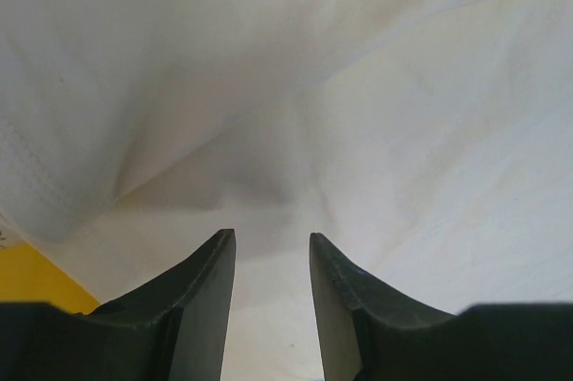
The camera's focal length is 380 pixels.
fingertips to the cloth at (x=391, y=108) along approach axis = 1 inch.
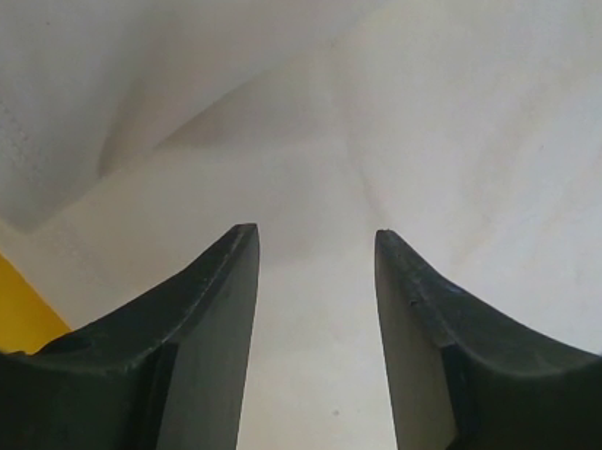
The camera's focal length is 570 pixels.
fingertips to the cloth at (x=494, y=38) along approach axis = 2 inches.
